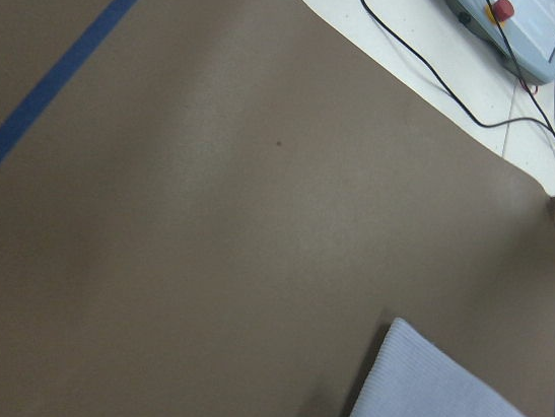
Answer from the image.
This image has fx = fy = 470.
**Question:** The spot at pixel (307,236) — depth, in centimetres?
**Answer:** 30.6 centimetres.

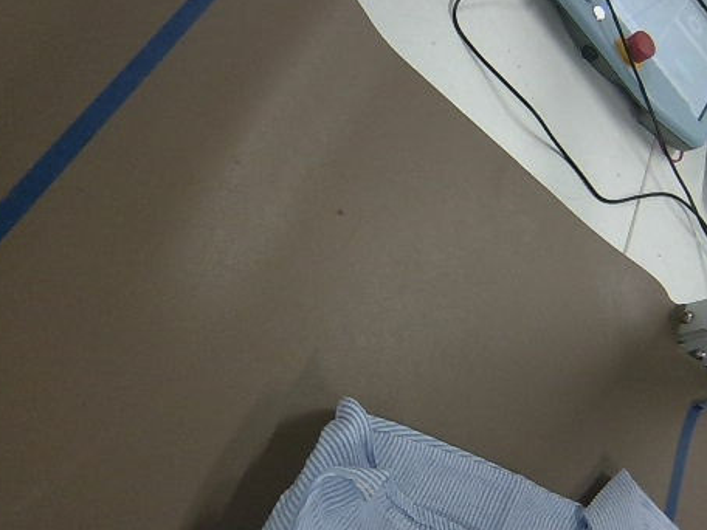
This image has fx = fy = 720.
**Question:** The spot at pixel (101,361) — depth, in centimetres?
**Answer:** 28.9 centimetres.

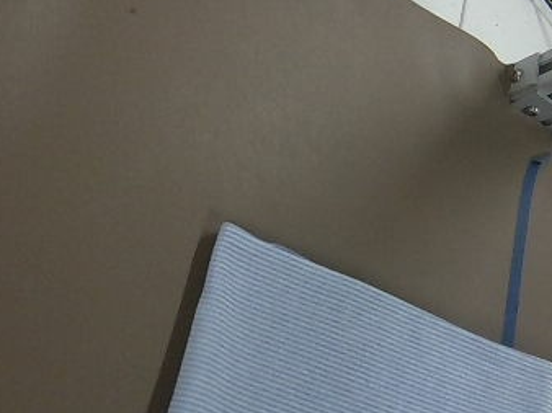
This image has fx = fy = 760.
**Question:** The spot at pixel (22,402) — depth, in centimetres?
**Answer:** 29.9 centimetres.

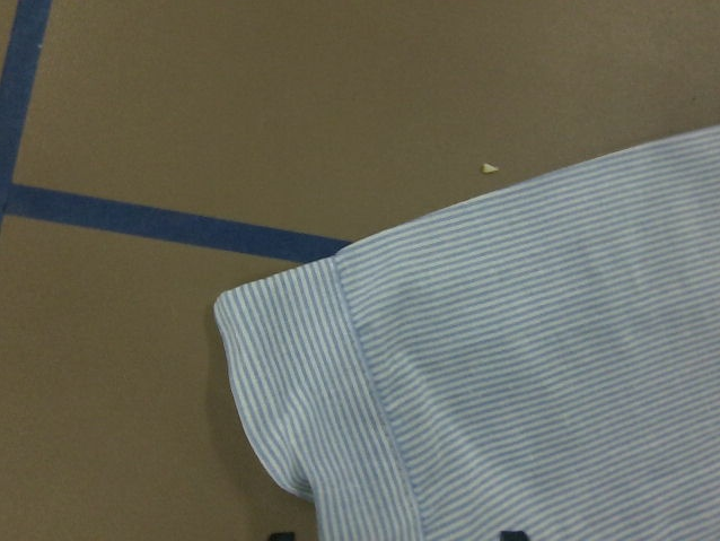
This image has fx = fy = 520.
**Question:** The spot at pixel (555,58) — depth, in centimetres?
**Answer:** 19.4 centimetres.

